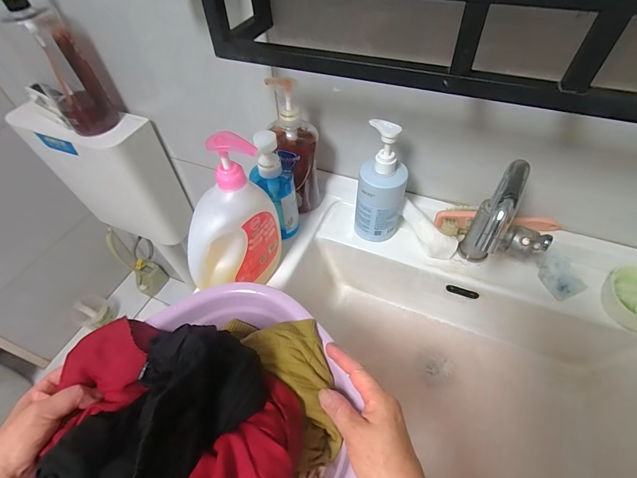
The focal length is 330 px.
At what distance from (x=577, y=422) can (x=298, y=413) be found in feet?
1.51

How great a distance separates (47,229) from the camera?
3.848 feet

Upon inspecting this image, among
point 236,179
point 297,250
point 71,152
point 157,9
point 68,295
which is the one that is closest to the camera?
point 236,179

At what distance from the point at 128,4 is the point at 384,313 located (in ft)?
2.49

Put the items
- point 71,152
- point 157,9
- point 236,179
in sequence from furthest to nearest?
point 71,152
point 157,9
point 236,179

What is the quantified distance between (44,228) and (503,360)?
1434 millimetres

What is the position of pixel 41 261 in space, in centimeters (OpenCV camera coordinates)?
(-99.2, 8.1, 118.4)

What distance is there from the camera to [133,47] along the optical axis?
2.219 feet

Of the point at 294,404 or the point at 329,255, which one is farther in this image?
the point at 329,255

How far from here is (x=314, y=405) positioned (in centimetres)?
32.4

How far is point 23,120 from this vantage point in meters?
0.72

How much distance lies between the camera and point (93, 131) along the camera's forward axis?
0.72m

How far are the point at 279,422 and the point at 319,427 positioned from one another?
0.232ft

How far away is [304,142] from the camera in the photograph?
1.717 ft

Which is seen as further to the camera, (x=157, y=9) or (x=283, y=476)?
(x=157, y=9)

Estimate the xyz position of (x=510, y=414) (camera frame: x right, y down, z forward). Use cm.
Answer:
(30.5, 27.8, 52.3)

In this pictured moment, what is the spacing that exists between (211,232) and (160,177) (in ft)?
1.61

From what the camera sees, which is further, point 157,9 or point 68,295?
point 68,295

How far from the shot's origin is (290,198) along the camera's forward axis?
0.52 meters

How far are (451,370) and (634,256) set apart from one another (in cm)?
32.6

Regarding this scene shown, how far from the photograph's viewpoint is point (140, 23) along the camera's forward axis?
25.71 inches

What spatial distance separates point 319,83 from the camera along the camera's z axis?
1.930 feet

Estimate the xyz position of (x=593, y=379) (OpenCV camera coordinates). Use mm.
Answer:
(422, 216, 507)
